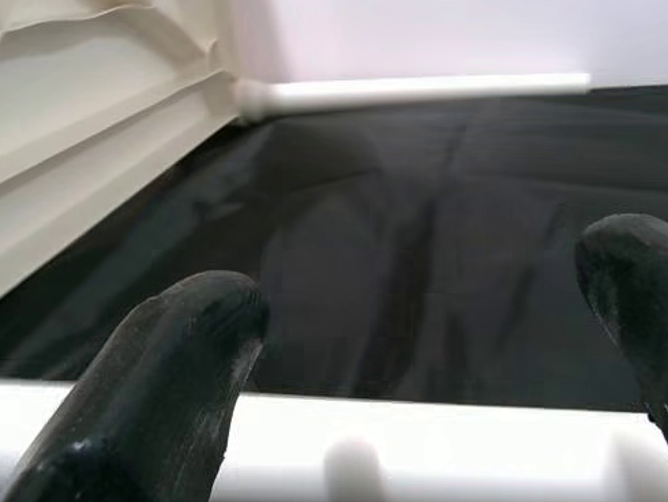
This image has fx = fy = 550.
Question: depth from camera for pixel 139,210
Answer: 36.5 centimetres

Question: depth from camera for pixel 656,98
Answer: 49.9 centimetres

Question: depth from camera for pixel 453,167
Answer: 38.7 centimetres

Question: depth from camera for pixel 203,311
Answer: 8.1 centimetres

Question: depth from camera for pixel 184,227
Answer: 33.2 centimetres

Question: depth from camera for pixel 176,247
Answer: 30.5 centimetres

